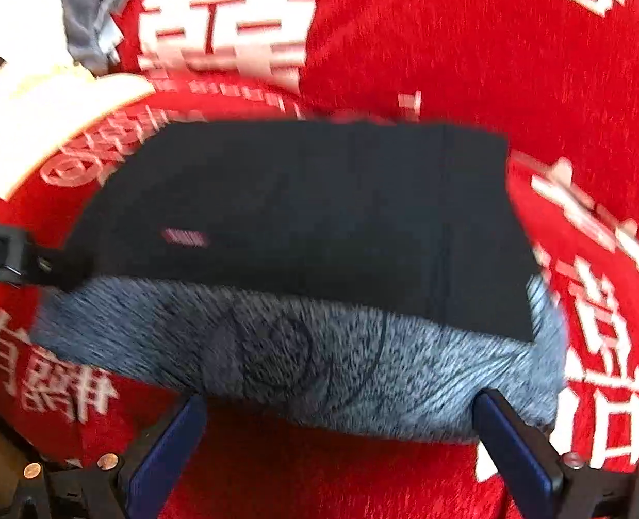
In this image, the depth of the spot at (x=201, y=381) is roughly 11.0 centimetres.
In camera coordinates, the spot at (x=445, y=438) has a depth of 10.0 centimetres.
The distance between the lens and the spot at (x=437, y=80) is 37.6 centimetres.
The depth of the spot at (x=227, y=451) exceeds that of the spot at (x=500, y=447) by 4.8 centimetres.
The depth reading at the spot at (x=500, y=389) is 10.1 centimetres.
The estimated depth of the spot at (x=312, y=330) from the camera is 11.3 centimetres.
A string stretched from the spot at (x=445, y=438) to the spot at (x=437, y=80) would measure 44.0 centimetres.
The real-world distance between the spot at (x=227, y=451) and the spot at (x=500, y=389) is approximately 12.3 centimetres.
